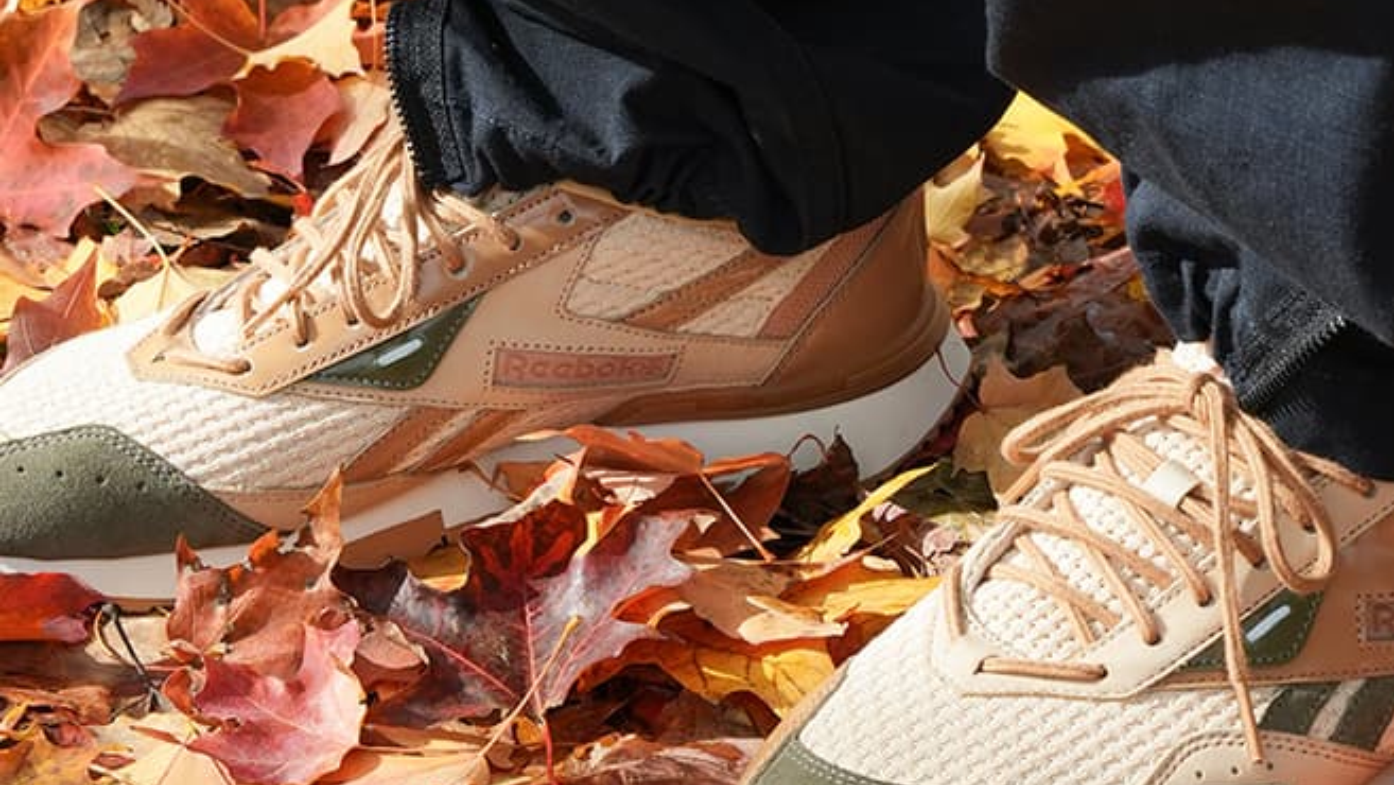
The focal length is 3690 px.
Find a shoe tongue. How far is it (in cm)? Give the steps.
Position in the image: (1072, 563)
Edges: (994, 641), (1210, 361)
Size in the image = √((1210 - 994)² + (641 - 361)²) = 354 px
Real size ≈ 9.6 cm
Distance from the camera = focal length · real size / size in the image = 3690 · 9.6 / 354 = 100.1 cm
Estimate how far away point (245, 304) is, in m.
1.132
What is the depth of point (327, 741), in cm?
102.6
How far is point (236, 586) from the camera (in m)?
1.118
